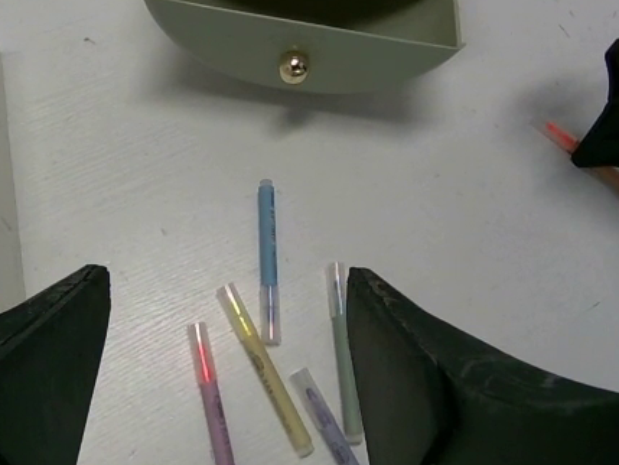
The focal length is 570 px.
Q: If the robot finishes with the yellow pen near <230, 299> and moves on to the green pen near <335, 270>, is its sideways motion in the image to the left or right?
[A] right [B] left
A: A
Q: Suppose someone mistakenly exchanged the positions of the green pen near <335, 270> and the yellow pen near <230, 299>. Would the green pen near <335, 270> end up on the left or right of the yellow pen near <230, 299> from this camera's view?
[A] right [B] left
A: B
